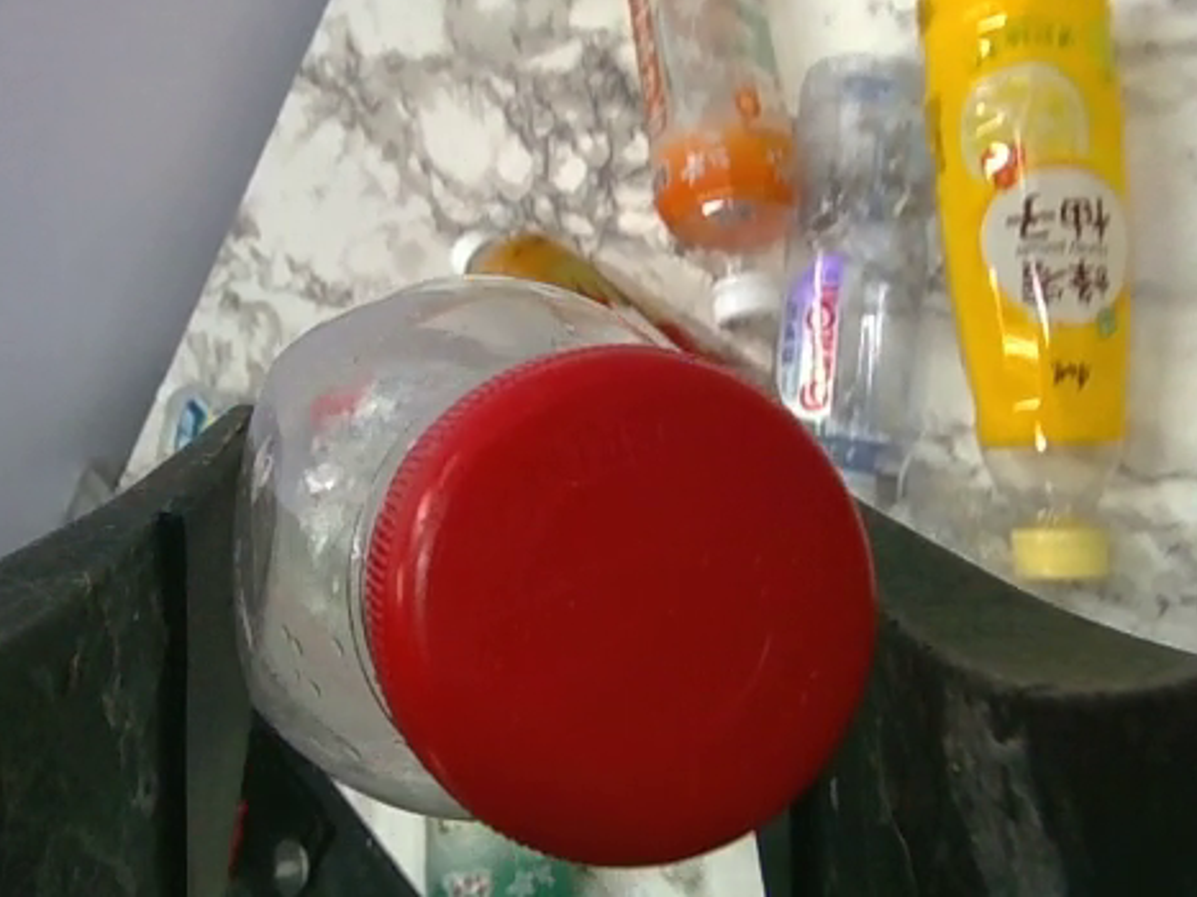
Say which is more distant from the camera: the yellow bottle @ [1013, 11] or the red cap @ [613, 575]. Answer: yellow bottle
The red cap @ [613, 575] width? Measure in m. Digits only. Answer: 0.035
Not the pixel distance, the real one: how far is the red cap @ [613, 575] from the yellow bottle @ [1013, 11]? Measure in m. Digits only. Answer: 0.366
